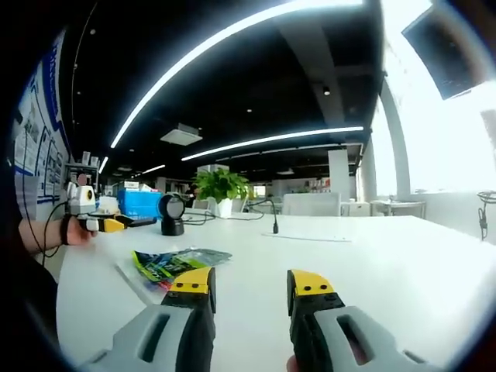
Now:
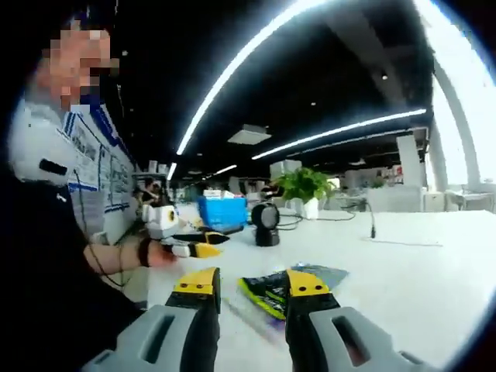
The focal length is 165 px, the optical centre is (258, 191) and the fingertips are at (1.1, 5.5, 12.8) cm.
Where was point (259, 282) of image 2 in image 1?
[150, 257]
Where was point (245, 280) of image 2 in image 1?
[136, 254]
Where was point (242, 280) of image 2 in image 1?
[135, 253]
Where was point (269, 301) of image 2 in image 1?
[151, 269]
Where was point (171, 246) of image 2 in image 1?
[85, 220]
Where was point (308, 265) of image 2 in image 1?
[199, 249]
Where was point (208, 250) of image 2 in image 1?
[114, 225]
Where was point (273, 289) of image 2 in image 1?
[158, 261]
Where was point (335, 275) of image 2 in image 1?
[218, 256]
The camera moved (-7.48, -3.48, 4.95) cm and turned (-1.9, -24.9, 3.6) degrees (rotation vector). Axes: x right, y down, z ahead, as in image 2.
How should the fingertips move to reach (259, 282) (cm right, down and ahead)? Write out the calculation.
In image 1: (150, 257)
Lens distortion: too large to triangulate
Depth by eye ≈ 24.8 cm
Right of the camera ≈ 0.2 cm
Down from the camera ≈ 15.5 cm
From the fingertips = (right, down, depth) − fingertips = (0.2, 15.5, 24.8) − (1.1, 5.5, 12.8) = (-0.9, 10.0, 12.0) cm
Between the fingers? no
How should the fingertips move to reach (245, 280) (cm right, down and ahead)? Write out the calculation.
In image 1: (136, 254)
Lens distortion: too large to triangulate
Depth by eye ≈ 24.5 cm
Right of the camera ≈ -2.1 cm
Down from the camera ≈ 15.0 cm
From the fingertips = (right, down, depth) − fingertips = (-2.1, 15.0, 24.5) − (1.1, 5.5, 12.8) = (-3.2, 9.5, 11.7) cm
Between the fingers? no
